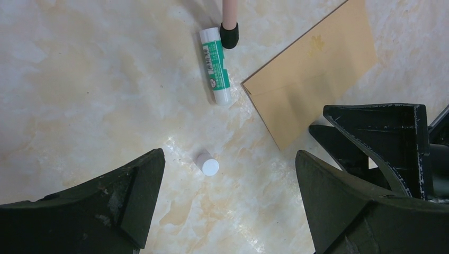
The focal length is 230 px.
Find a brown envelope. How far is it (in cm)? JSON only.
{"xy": [309, 75], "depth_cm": 30.3}
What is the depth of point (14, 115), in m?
0.183
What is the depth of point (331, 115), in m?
0.240
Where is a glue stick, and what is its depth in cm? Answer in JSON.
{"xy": [209, 34], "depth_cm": 21.9}
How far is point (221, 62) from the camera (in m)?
0.228
